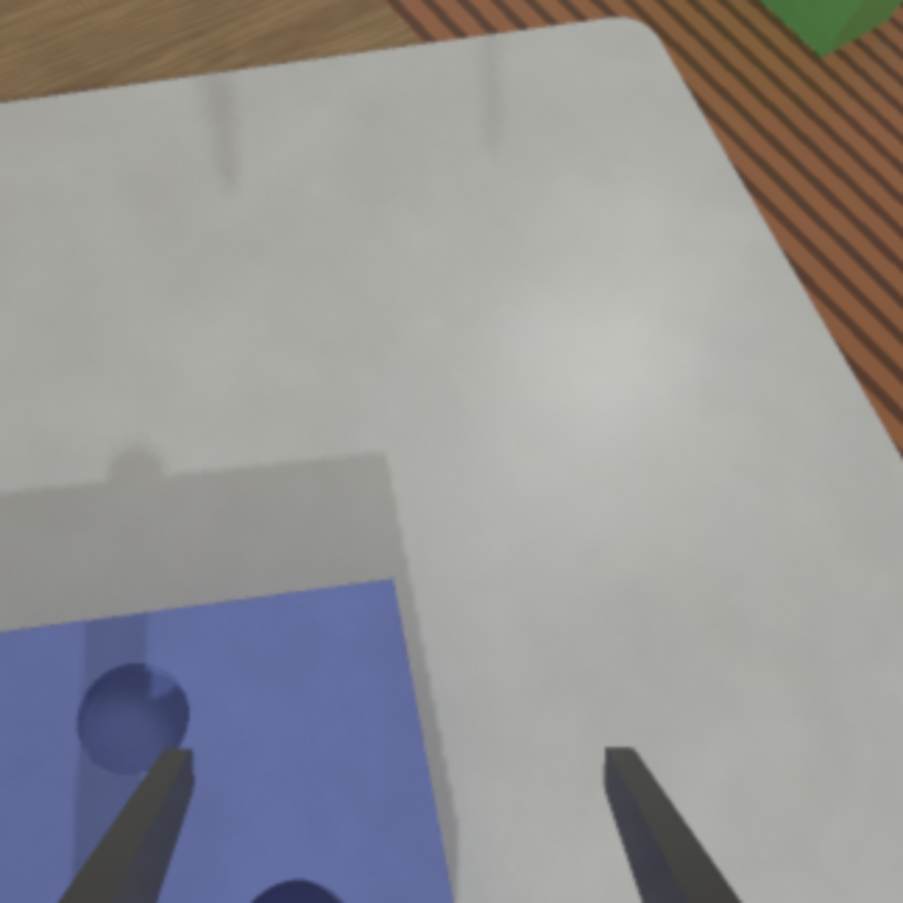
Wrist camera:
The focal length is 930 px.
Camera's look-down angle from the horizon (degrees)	63
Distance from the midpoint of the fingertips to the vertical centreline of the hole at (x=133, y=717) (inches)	2.2
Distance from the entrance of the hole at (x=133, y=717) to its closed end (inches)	0.4
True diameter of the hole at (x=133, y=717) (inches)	1.0
